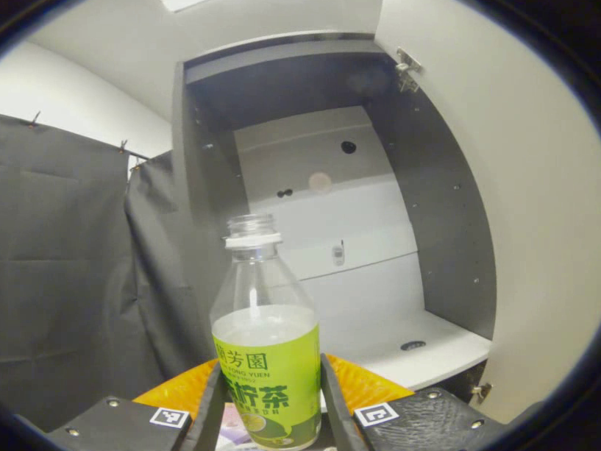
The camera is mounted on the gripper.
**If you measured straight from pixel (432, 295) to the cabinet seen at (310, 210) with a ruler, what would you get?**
The straight-line distance between pixel (432, 295) and the cabinet seen at (310, 210) is 0.360 m.

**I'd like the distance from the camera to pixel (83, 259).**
Relative to the camera, pixel (83, 259) sits at a depth of 0.627 m.

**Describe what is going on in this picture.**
A gripper with black and yellow-orange parts is holding a plastic bottle with a green label upright. Behind it stands an open cabinet with dark side panels and a pale back panel. A dark curtain hangs on the left.

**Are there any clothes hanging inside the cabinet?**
No, there are no clothes hanging inside the cabinet.

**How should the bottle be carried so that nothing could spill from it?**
Upright, with a gentle grip.

